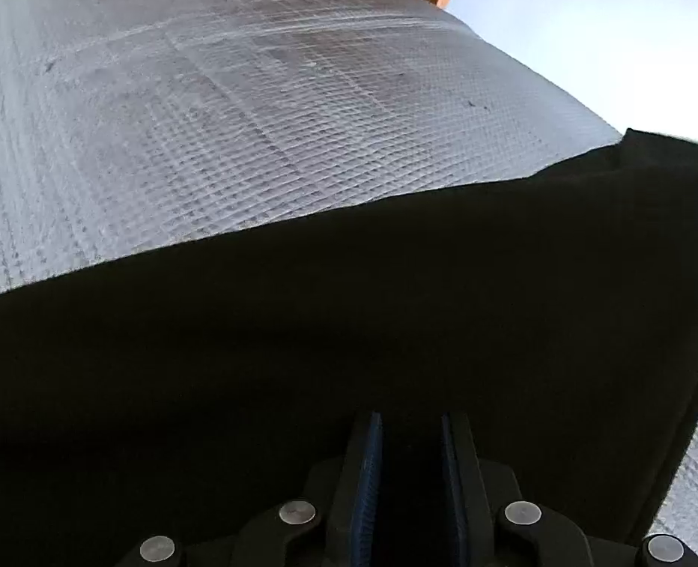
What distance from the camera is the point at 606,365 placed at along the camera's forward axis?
14.9cm

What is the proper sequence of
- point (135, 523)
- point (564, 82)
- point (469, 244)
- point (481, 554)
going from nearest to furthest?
1. point (481, 554)
2. point (135, 523)
3. point (469, 244)
4. point (564, 82)

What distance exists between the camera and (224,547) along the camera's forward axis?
0.236ft

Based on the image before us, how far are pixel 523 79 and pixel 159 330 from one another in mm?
348

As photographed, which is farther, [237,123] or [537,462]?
[237,123]

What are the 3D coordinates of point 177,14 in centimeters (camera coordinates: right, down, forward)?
(-13.5, -19.9, 28.7)

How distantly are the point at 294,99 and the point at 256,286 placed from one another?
14.8 cm

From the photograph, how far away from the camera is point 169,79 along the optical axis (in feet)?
0.75

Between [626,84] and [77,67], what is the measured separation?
4.123 feet

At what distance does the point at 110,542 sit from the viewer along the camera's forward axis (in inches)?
3.64

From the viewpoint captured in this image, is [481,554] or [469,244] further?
[469,244]

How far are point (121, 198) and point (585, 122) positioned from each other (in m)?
0.33

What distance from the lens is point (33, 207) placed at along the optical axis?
0.16 m

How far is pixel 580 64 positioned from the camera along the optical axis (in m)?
1.07

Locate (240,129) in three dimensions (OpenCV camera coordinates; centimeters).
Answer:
(-5.4, -7.4, 21.1)

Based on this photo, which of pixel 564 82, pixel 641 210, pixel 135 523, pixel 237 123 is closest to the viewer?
pixel 135 523

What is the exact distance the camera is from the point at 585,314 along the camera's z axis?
0.517 ft

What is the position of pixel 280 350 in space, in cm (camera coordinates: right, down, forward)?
(-1.9, 1.8, 12.5)

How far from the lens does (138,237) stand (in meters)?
0.16

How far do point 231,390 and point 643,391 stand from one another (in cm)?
14.5

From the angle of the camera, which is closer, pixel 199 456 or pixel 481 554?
pixel 481 554

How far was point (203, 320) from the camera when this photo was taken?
121 millimetres

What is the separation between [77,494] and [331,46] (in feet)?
0.98
